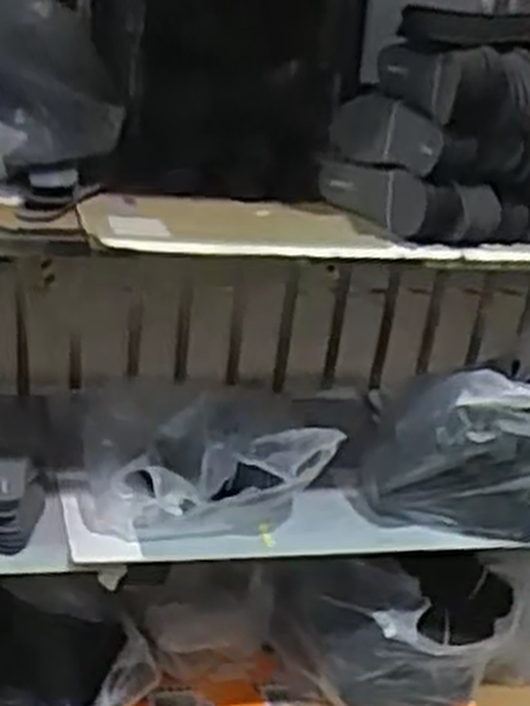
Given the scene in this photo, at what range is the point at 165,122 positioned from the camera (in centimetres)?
155.2

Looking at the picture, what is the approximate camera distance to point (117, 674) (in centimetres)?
160.2

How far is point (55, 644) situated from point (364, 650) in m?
0.531

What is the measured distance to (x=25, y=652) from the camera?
1696 mm

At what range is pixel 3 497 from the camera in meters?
1.374

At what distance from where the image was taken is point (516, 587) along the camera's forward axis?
1.721 metres

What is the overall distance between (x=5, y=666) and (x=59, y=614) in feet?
0.420

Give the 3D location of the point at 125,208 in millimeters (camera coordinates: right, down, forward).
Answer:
(-178, -178, 1347)

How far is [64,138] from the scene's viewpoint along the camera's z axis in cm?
136.0

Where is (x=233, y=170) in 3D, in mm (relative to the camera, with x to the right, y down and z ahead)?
(-48, -258, 1567)

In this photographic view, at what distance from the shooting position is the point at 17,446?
5.109 feet

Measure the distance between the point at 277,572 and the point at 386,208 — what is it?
0.740 meters

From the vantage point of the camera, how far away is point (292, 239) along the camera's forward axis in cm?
135.7

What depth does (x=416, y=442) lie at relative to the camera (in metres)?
1.496

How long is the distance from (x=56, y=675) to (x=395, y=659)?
1.908 ft

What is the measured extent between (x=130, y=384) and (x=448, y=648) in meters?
0.666

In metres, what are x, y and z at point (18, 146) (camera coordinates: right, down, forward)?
(-0.297, -0.243, 1.282)

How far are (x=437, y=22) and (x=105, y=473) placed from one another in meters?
0.735
